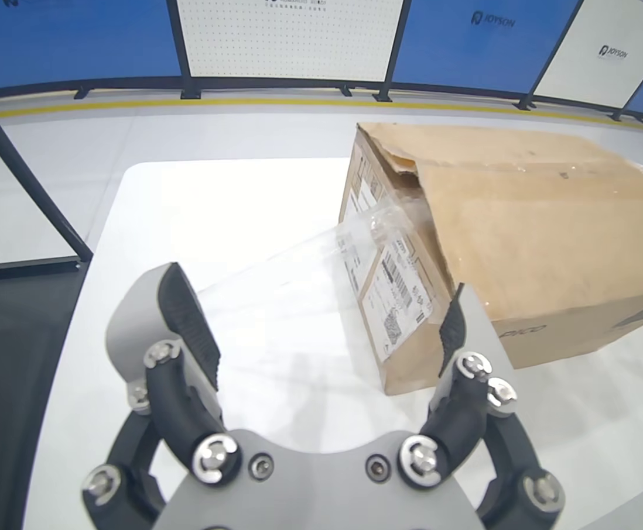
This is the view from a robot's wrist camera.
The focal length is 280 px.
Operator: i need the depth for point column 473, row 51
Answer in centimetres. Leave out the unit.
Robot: 208.5
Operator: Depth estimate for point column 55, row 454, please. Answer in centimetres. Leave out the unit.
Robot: 21.9
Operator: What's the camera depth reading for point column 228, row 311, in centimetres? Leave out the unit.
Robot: 33.2
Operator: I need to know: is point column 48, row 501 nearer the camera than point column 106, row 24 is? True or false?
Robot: True
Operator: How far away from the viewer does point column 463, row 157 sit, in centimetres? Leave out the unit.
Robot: 26.0
